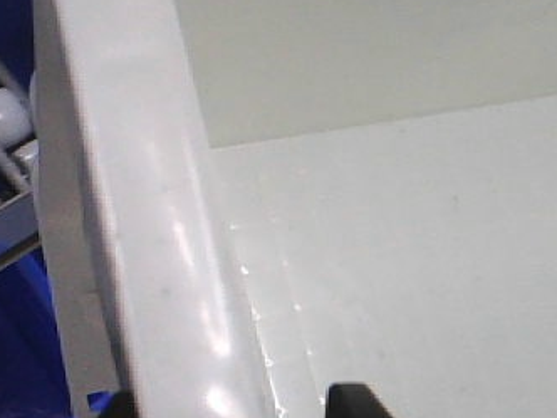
Is the camera more than 200mm away from the spot at pixel [510, 148]?
Answer:
yes
I need to know which of the spot at pixel [306, 20] and the spot at pixel [133, 103] is farther from the camera.
Answer:
spot at pixel [306, 20]
Out of the spot at pixel [478, 373] and the spot at pixel [361, 408], which one is the farther away?
Answer:
spot at pixel [478, 373]
The spot at pixel [346, 284] is how far from the camera? Report lengths in mm. Digits only.
Answer:
334
So how far away from us is the spot at pixel [250, 306] in this picture? Report lengths in mm. Digits only.
Answer:
318
